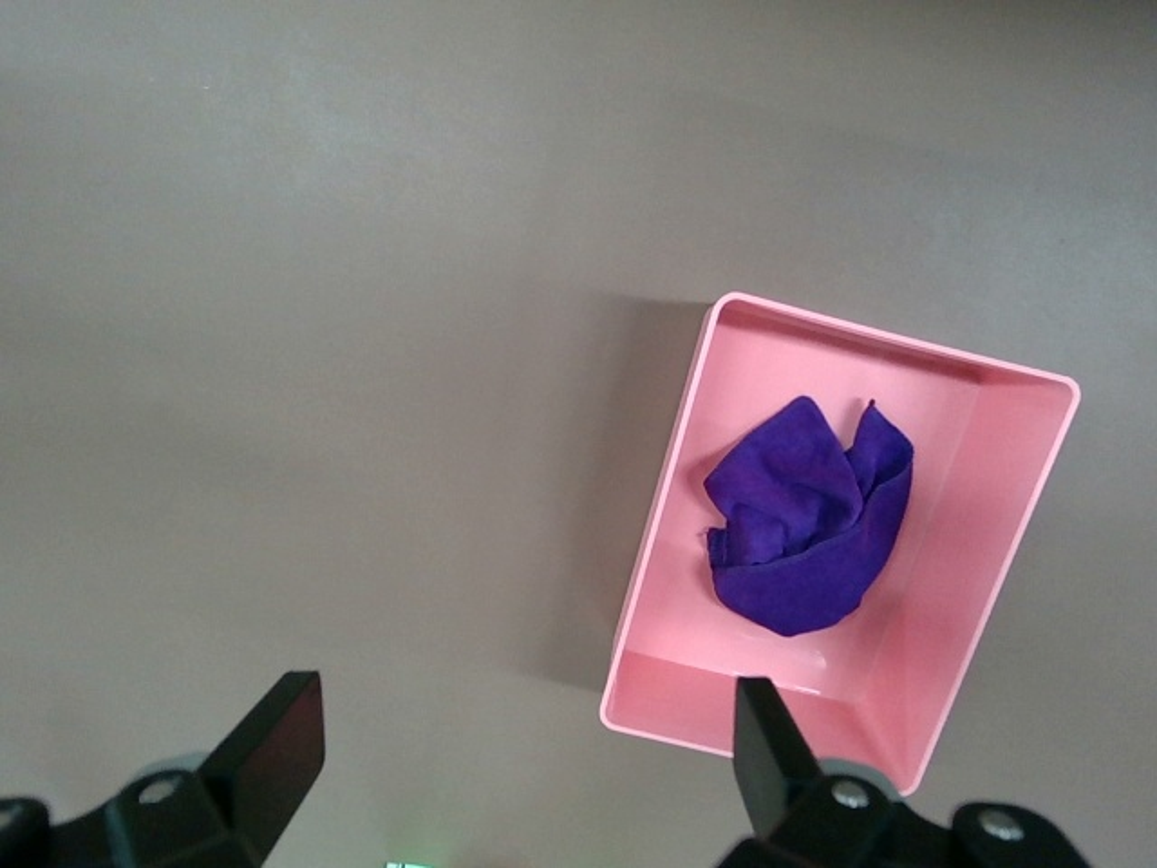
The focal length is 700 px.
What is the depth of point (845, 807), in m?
0.10
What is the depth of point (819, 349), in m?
0.54
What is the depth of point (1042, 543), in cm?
57.2
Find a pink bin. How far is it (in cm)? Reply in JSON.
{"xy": [870, 686], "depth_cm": 60.0}
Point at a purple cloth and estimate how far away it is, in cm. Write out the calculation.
Position in the image: (814, 510)
Edges: (796, 634), (814, 403)
Size in pixels = sqrt((814 - 796)**2 + (634 - 403)**2) = 232 px
Real size ~ 18.8 cm
Depth = focal length * real size / size in pixels = 700 * 18.8 / 232 = 56.7 cm
